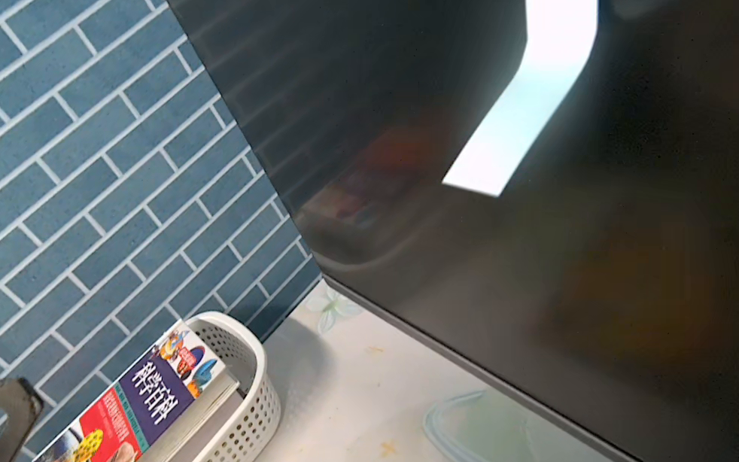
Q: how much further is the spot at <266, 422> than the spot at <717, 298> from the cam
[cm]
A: 42.5
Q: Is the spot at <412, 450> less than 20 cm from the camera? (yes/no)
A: no
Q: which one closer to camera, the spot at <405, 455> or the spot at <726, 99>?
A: spot at <726, 99>
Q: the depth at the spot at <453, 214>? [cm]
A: 23.7
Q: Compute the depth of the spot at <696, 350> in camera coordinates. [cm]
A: 18.5
